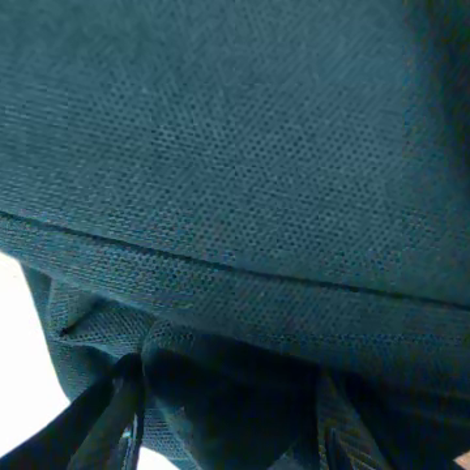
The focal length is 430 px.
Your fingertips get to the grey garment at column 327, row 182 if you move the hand 1.9 centimetres to the right, 4.6 centimetres up and 0.7 centimetres forward.
